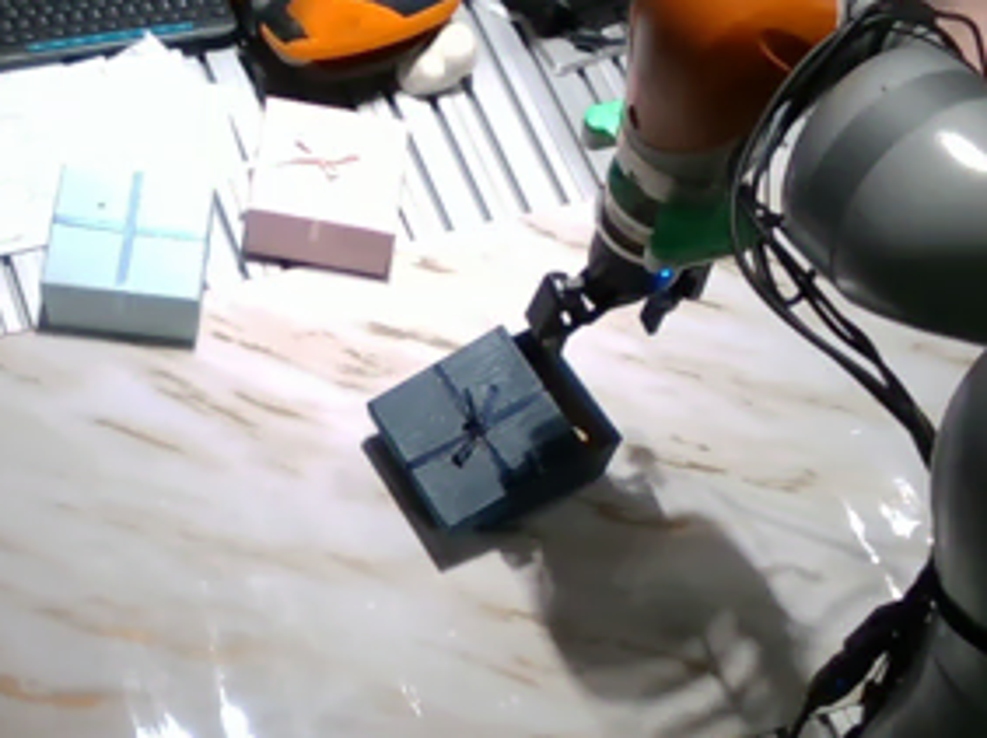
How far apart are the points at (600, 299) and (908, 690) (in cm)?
45.4
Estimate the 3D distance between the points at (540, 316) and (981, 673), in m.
0.530
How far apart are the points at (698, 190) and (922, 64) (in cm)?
23.6
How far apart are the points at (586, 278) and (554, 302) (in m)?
0.032
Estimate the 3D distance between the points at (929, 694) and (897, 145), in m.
0.304
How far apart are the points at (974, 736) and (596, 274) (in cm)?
50.1
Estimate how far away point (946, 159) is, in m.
0.827
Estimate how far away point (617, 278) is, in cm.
121.6
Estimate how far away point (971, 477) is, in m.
0.742
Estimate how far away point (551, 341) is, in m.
1.303
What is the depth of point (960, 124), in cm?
83.2
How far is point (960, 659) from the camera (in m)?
0.858
